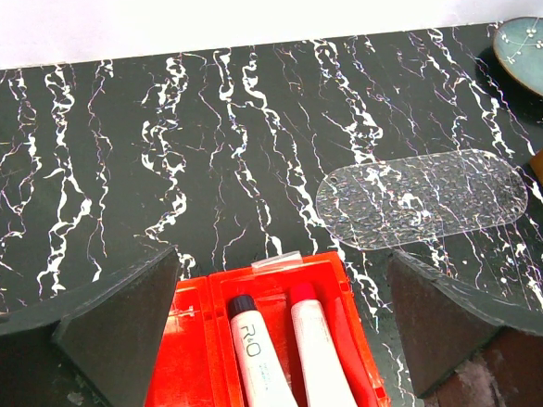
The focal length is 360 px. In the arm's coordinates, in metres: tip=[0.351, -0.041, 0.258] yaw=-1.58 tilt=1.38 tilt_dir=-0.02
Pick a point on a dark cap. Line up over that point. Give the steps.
Dark cap: pixel (243, 303)
Spot straight below the gripper: (260, 344)
Error right in the picture ≈ -0.018 m
Error up in the picture ≈ 0.040 m
Picture right, in the arm's axes = (cos(yaw), sin(yaw)) = (cos(-1.58), sin(-1.58)) = (-0.009, -1.000)
Picture up, in the arm's axes = (-sin(yaw), cos(yaw)) = (1.000, -0.009)
Move = error right × picture right + error up × picture up = -0.018 × (-0.009, -1.000) + 0.040 × (1.000, -0.009) = (0.040, 0.018) m
Goal = tip + move = (0.351, -0.041) + (0.040, 0.018) = (0.391, -0.023) m
Length of the move = √(0.040² + 0.018²) = 0.044 m
Lined up already (within 0.02 m)? 0.044 ≥ 0.02, so no
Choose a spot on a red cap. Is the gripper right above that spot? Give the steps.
Red cap: pixel (300, 292)
Spot straight below the gripper: (260, 344)
Error right in the picture ≈ 0.038 m
Error up in the picture ≈ 0.052 m
Picture right, in the arm's axes = (cos(yaw), sin(yaw)) = (cos(-1.58), sin(-1.58)) = (-0.009, -1.000)
Picture up, in the arm's axes = (-sin(yaw), cos(yaw)) = (1.000, -0.009)
Move = error right × picture right + error up × picture up = 0.038 × (-0.009, -1.000) + 0.052 × (1.000, -0.009) = (0.052, -0.038) m
Goal = tip + move = (0.351, -0.041) + (0.052, -0.038) = (0.403, -0.079) m
Length of the move = √(0.052² + (-0.038)²) = 0.064 m
Lined up (within 0.02 m)? 0.064 ≥ 0.02, so no
